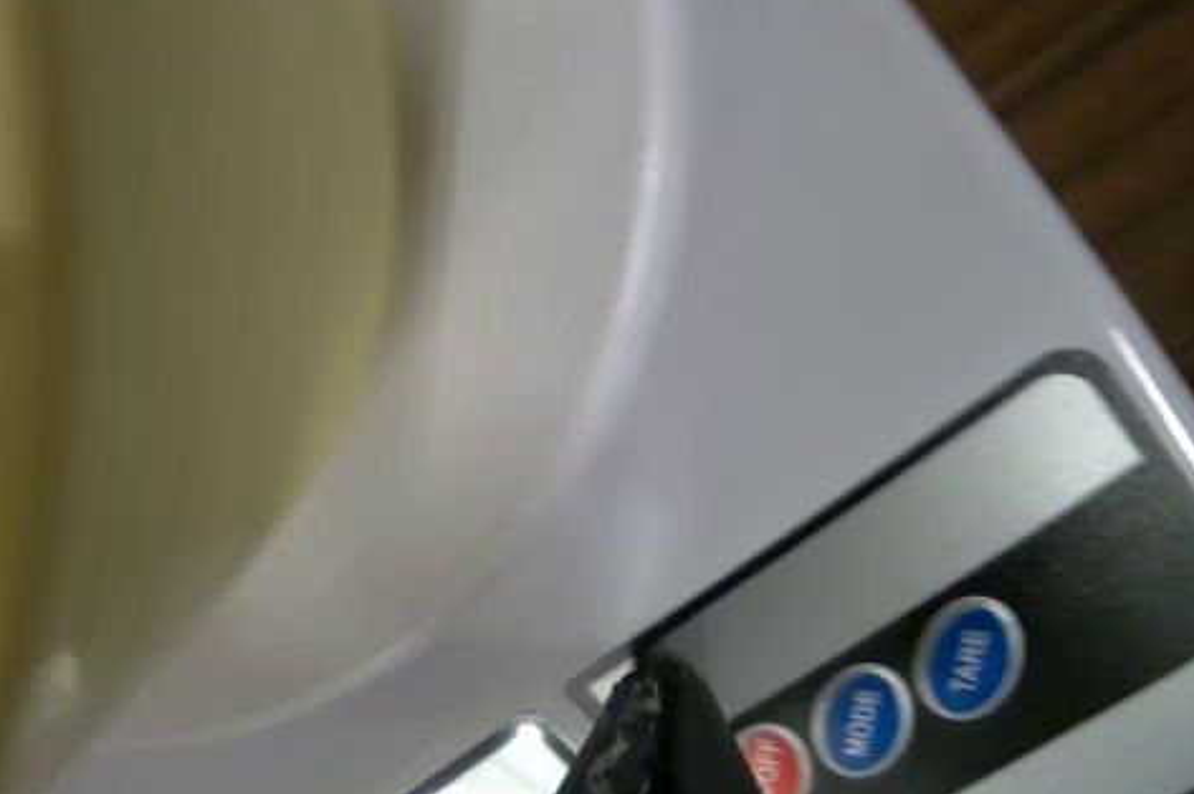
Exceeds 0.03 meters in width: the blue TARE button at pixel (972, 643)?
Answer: No
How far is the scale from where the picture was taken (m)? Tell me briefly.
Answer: Looking through the camera, the scale is about 0.087 meters away.
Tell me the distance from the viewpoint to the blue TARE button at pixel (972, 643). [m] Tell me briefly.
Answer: The blue TARE button at pixel (972, 643) is at a depth of 0.091 meters.
